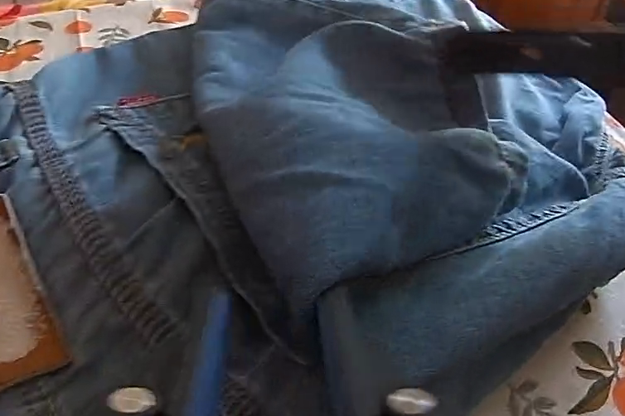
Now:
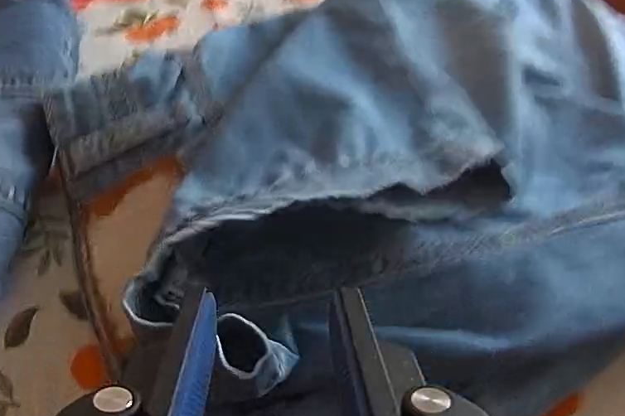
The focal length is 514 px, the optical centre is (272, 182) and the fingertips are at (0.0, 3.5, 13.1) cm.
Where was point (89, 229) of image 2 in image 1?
out of view
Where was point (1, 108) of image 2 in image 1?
out of view
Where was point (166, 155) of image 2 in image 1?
out of view
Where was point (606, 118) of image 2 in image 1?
[485, 134]
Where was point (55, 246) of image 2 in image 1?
out of view
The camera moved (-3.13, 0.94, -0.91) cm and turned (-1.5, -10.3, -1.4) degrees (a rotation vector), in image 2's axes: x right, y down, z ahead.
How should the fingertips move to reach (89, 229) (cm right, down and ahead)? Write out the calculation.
In image 1: out of view, so can't triangulate
Estimated depth: about 19.3 cm
Right of the camera: about -7.2 cm
Down from the camera: about 1.9 cm
Offset = (right, down, depth) - fingertips = (-7.2, 1.9, 19.3) - (0.0, 3.5, 13.1) = (-7.2, -1.6, 6.2) cm
Is that point where the fingertips would close? no
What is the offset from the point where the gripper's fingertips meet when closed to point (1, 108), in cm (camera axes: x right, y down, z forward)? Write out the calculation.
In image 1: out of view, so can't triangulate
Estimated depth: about 20.5 cm
Right of the camera: about -12.1 cm
Down from the camera: about -3.3 cm
Offset = (right, down, depth) - fingertips = (-12.1, -3.3, 20.5) - (0.0, 3.5, 13.1) = (-12.1, -6.8, 7.4) cm
Is that point where the fingertips would close? no
